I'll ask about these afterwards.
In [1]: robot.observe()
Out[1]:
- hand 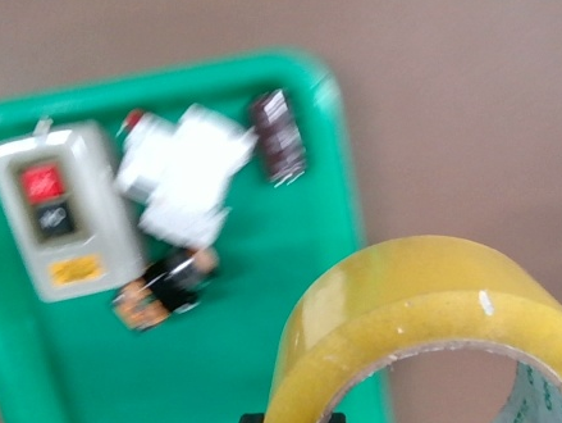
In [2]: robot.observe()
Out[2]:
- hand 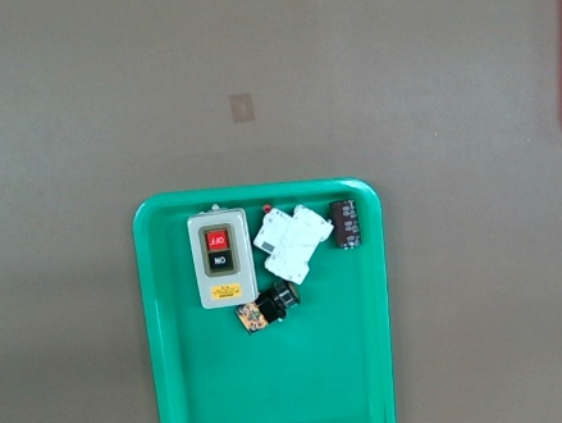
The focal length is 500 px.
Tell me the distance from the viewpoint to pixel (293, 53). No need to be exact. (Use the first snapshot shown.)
around 328 mm
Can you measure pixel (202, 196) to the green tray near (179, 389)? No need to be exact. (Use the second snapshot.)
around 221 mm
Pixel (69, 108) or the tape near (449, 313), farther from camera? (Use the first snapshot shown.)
pixel (69, 108)
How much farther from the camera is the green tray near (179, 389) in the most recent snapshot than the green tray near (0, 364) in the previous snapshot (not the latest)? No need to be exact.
215 mm
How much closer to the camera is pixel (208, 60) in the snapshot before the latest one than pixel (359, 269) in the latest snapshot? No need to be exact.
227 mm
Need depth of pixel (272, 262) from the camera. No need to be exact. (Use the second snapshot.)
around 526 mm
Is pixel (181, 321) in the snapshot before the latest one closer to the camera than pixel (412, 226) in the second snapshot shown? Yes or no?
yes
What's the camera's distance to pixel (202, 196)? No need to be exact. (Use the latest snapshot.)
around 532 mm
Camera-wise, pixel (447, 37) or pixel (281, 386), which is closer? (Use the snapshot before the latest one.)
pixel (281, 386)
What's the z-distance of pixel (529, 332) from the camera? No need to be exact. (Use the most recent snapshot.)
around 569 mm
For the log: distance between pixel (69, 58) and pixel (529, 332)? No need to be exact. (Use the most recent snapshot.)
around 602 mm
